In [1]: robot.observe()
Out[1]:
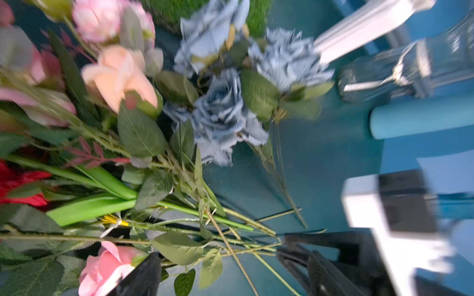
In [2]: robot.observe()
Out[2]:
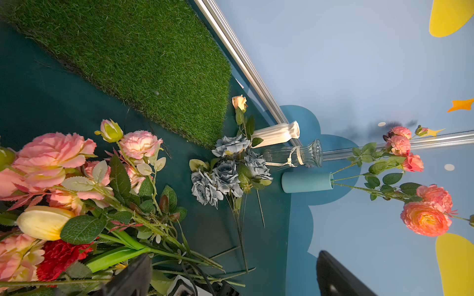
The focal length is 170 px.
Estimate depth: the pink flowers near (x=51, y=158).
Approximately 6.7 inches.

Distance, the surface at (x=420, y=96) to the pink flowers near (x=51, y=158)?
Approximately 35.1 inches.

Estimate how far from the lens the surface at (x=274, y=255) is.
Approximately 27.5 inches.

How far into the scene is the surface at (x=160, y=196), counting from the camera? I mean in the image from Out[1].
Approximately 7.0 inches.

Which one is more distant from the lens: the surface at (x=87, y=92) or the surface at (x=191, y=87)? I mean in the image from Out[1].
The surface at (x=191, y=87).

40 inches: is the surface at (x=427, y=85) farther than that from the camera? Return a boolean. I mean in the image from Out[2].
False

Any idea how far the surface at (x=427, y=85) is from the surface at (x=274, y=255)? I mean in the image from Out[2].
Approximately 29.3 inches.

